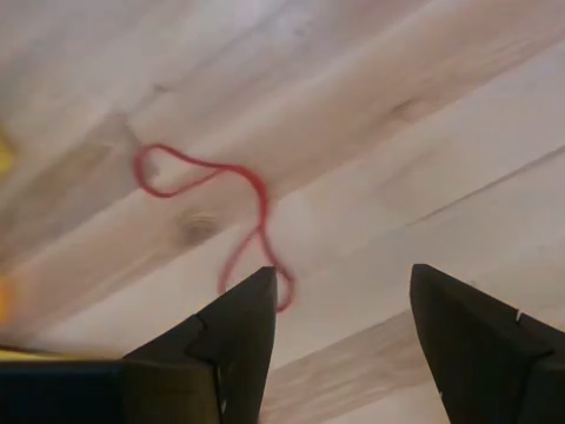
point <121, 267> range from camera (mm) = 226
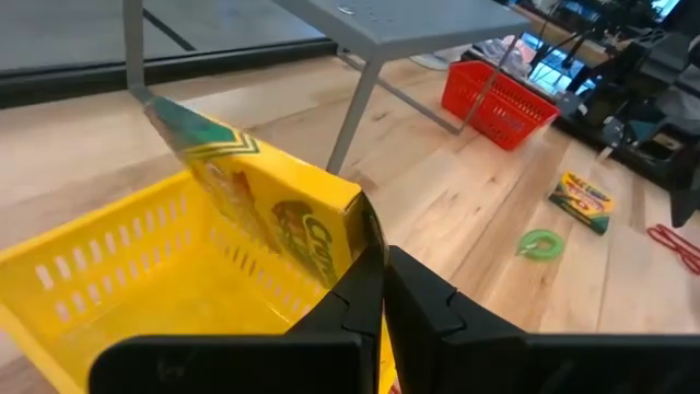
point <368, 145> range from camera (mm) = 393
